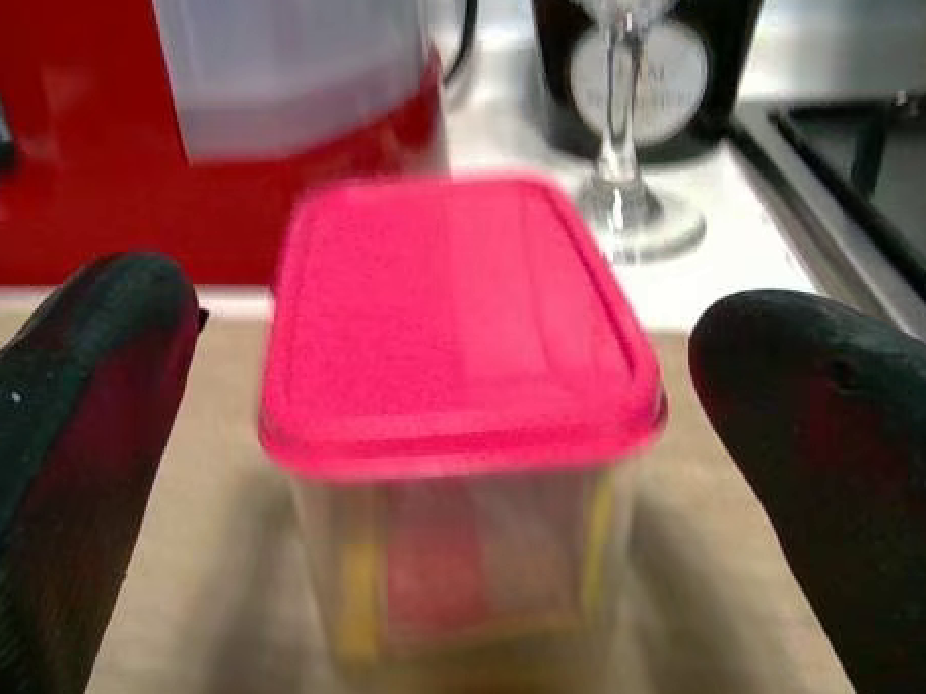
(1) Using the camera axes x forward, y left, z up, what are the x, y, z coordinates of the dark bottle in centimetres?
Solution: (31.7, -12.2, 7.4)
